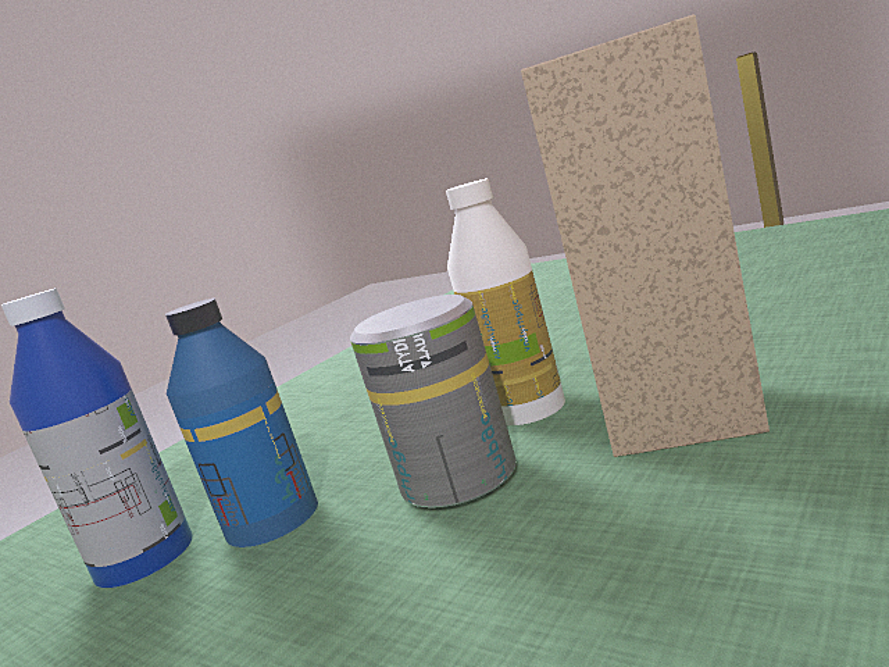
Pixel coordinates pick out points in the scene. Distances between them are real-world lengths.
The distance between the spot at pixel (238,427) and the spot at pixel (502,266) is 19.4 cm.
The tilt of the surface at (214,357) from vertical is 32 degrees.
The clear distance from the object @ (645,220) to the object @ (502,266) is 4.0 cm.
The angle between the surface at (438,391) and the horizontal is 90 degrees.
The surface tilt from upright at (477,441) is 0 degrees.
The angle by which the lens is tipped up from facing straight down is 76 degrees.
